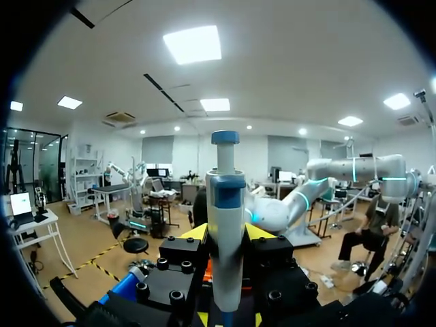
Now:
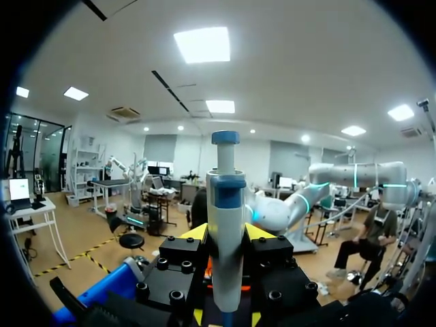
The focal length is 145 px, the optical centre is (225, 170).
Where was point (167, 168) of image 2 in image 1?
[166, 170]
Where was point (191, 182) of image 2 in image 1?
[190, 182]
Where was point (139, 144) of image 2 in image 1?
[136, 148]
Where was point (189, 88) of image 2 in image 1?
[183, 89]
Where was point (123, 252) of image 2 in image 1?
[128, 257]
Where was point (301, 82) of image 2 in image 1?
[295, 76]
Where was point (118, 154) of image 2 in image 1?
[116, 160]
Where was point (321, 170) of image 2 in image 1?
[319, 166]
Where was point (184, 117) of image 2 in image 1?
[180, 117]
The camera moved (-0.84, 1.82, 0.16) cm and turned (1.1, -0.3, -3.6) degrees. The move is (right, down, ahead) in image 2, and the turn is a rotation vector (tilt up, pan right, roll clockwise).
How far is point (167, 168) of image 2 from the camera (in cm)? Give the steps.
In image 1: (166, 170)
Lens distortion: small
Corrected for the turn = (166, 170) rotated by (-1.1, 0.3, 3.6) degrees = (167, 169)
Parallax in y = 169 - 168 = 1 px, too small to triangulate
Depth ~ 539.3 cm
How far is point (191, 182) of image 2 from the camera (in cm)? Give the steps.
In image 1: (190, 182)
Lens distortion: small
Corrected for the turn = (190, 182) rotated by (-1.1, 0.3, 3.6) degrees = (190, 183)
Parallax in x = 190 - 191 = -1 px, too small to triangulate
Depth ~ 440.9 cm
